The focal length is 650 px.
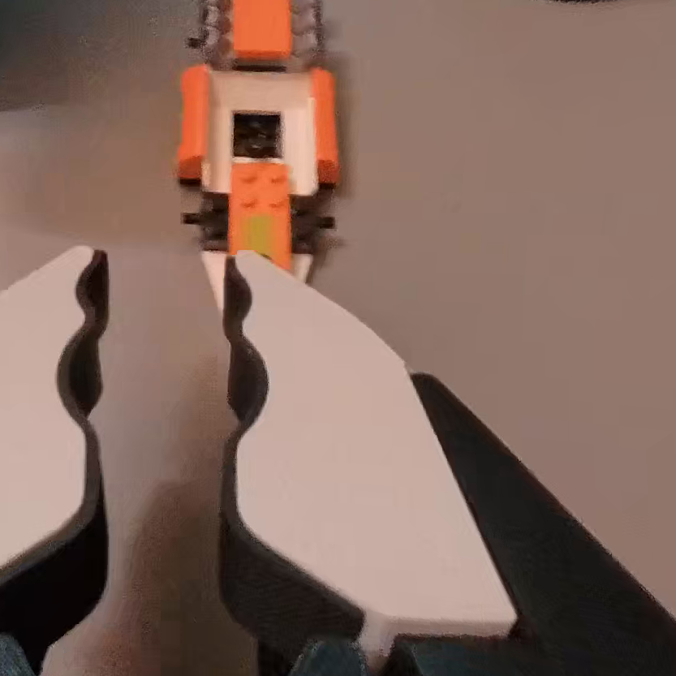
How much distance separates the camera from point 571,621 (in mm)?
72

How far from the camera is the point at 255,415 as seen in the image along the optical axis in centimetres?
8.9

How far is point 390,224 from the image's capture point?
20.7 cm

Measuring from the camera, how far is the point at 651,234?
0.223 meters

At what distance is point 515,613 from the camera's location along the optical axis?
72mm

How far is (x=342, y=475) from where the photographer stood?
0.081 m

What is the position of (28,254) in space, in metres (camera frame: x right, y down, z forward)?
(-0.093, -0.025, 0.179)

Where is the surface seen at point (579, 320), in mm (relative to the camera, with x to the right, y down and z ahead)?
(64, -6, 210)

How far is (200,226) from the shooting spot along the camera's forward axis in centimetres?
18.8

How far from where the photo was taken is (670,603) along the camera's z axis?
0.622 ft

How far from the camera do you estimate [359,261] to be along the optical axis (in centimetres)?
20.1

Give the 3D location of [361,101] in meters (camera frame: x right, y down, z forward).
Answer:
(0.005, -0.078, 0.218)
